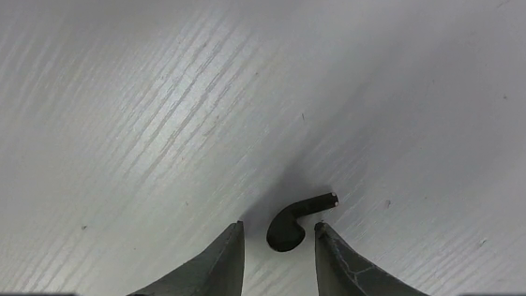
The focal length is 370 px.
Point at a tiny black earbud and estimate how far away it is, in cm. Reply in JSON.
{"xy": [285, 233], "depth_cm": 14.3}
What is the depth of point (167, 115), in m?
0.140
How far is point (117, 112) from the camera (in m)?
0.140
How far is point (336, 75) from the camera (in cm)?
13.4
